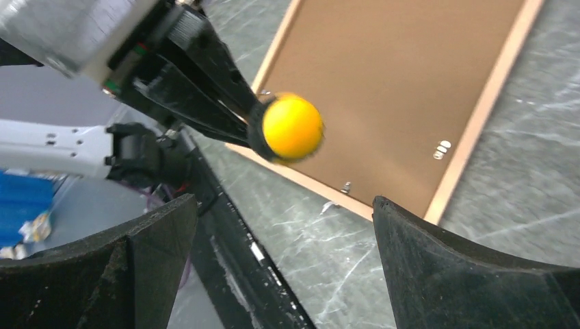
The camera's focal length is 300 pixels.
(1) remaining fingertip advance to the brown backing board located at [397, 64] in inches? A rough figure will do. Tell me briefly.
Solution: 11 inches forward.
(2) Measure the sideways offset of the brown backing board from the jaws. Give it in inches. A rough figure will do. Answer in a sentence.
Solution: I'd say 6 inches right.
